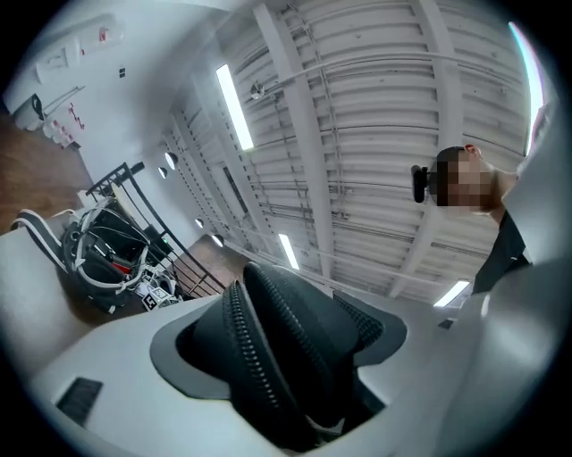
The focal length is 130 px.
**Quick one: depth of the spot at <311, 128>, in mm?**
1418 millimetres

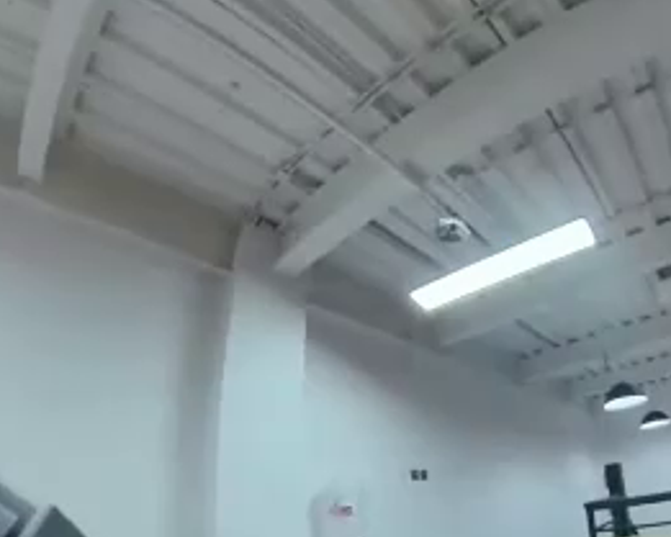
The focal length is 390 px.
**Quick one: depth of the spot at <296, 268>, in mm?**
2698 millimetres

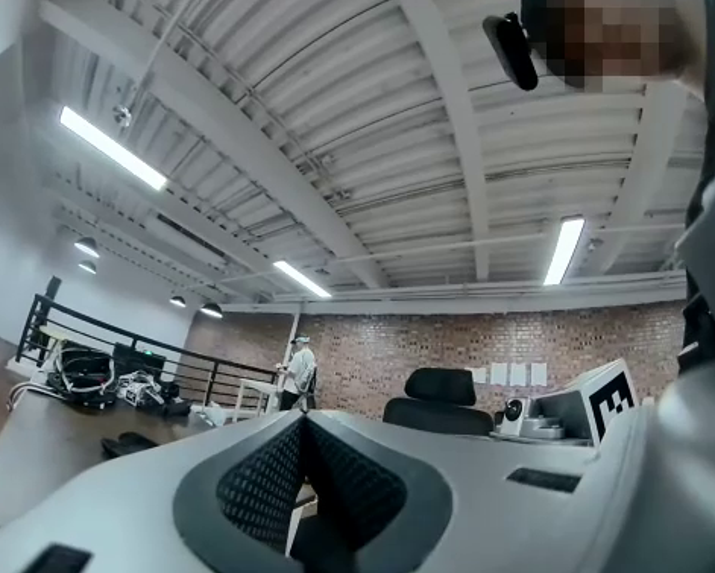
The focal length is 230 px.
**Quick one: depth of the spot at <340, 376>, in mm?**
3968 millimetres

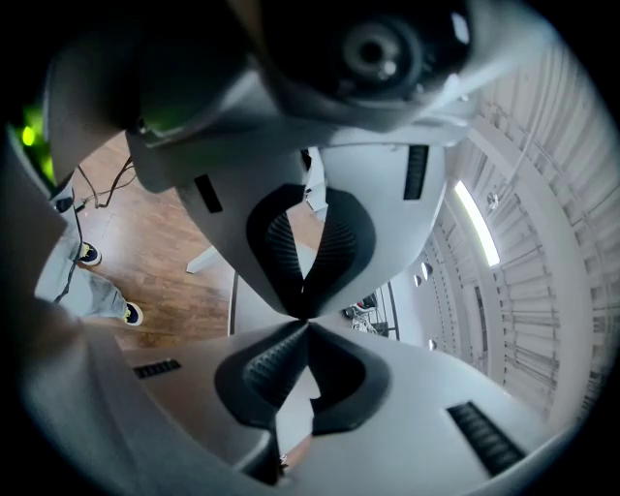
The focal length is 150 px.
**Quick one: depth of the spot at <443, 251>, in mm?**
3555 millimetres

